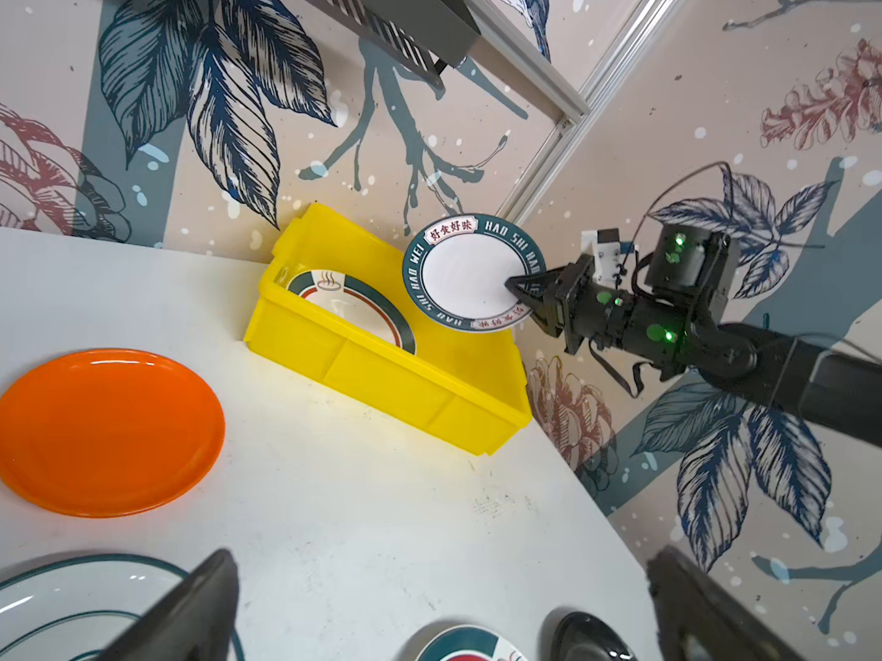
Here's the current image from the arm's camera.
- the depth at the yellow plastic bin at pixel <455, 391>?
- About 517 mm
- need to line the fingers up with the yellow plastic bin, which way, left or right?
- Right
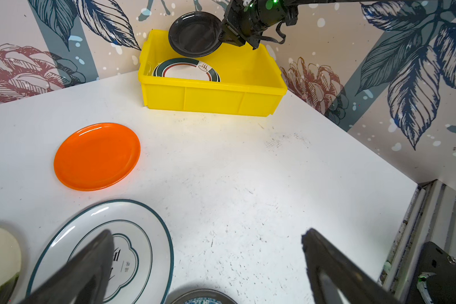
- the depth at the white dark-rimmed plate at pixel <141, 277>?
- About 278 mm
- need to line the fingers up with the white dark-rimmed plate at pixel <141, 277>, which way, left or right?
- Left
